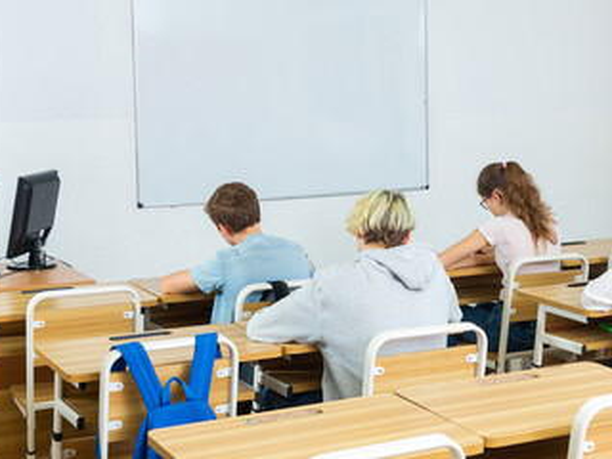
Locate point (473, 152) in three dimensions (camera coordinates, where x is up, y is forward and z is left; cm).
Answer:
(46, 700, -99)

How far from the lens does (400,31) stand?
667 cm

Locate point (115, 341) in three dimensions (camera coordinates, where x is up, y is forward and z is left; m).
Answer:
(-0.30, 3.27, 0.51)

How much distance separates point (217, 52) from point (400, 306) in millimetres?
3275

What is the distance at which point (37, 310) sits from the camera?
3.74 m

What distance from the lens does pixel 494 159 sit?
7.08 m

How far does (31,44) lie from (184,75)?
2.52ft

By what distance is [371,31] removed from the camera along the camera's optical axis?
259 inches

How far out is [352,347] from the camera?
10.4 ft

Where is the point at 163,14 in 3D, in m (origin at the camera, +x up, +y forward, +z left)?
(1.08, 6.03, 0.71)

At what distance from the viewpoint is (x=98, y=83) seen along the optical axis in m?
5.95

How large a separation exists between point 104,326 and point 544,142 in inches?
162

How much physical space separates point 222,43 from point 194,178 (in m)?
0.71

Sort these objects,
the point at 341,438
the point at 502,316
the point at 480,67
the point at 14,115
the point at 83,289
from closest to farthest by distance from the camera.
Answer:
the point at 341,438
the point at 83,289
the point at 502,316
the point at 14,115
the point at 480,67

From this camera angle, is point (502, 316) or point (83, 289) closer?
point (83, 289)

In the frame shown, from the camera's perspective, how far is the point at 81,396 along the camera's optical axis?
3667 millimetres

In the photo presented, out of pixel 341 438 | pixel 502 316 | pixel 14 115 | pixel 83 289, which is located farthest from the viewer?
pixel 14 115

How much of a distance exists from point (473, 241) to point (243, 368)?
3.95 feet

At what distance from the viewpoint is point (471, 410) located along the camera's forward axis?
248 cm

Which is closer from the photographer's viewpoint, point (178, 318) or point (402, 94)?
point (178, 318)

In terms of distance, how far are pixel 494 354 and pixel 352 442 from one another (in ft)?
7.58

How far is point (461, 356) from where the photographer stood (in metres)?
3.07

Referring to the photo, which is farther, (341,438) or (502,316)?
(502,316)
